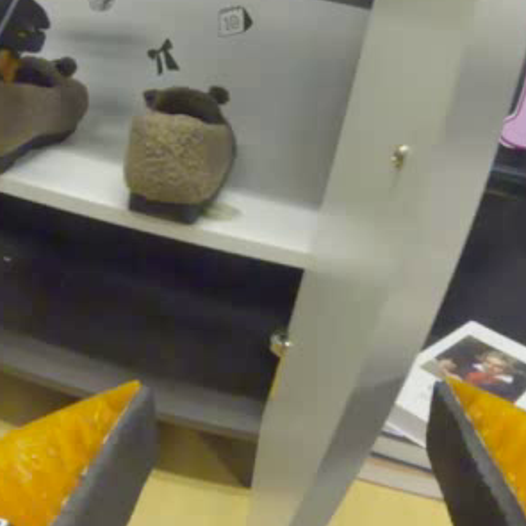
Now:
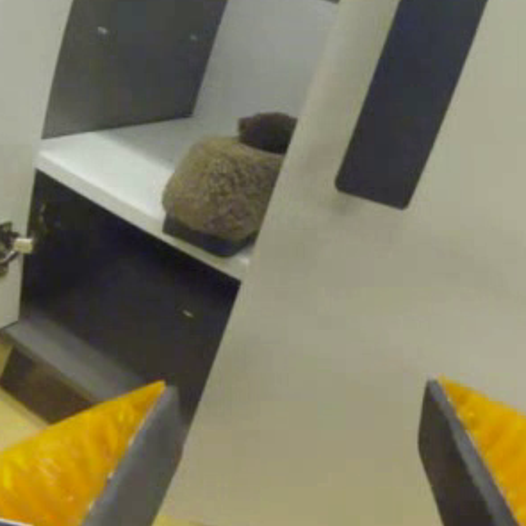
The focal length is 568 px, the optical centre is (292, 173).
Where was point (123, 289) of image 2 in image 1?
out of view
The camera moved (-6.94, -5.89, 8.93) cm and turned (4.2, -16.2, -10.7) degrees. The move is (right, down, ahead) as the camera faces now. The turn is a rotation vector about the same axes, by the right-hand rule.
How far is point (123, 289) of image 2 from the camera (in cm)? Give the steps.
In image 1: out of view, so can't triangulate
Depth by eye ≈ 60.6 cm
